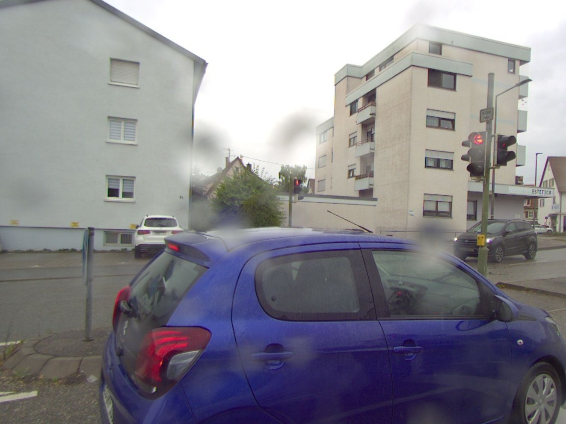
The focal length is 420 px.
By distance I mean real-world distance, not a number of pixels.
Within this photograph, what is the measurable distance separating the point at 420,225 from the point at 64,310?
72.5ft

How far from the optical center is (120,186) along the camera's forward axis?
66.9 feet

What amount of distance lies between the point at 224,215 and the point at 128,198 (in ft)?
18.1

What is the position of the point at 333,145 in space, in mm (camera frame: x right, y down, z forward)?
(5023, -6336, 41620)

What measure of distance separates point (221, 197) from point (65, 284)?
8.23 m

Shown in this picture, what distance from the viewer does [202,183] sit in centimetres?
6409

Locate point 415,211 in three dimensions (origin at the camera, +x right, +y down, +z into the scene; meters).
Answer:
(9.30, 0.00, 29.10)

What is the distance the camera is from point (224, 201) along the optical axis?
18125 millimetres

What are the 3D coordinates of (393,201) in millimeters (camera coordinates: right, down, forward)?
(8092, -693, 30311)

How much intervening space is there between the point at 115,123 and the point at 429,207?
2077 centimetres

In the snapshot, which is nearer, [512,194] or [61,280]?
[61,280]

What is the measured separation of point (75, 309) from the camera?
19427mm

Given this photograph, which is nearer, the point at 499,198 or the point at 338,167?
the point at 499,198

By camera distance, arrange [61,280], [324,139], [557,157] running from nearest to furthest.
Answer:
1. [61,280]
2. [324,139]
3. [557,157]

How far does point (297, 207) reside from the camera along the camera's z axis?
1968 centimetres

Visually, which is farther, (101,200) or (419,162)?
(419,162)

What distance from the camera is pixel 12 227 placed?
1899 centimetres

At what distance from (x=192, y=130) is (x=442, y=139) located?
1807 centimetres

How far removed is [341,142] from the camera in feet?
130

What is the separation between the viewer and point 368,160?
35.7m

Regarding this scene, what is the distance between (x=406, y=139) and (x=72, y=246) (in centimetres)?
2141

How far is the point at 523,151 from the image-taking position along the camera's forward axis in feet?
112

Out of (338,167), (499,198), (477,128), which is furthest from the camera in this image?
(338,167)
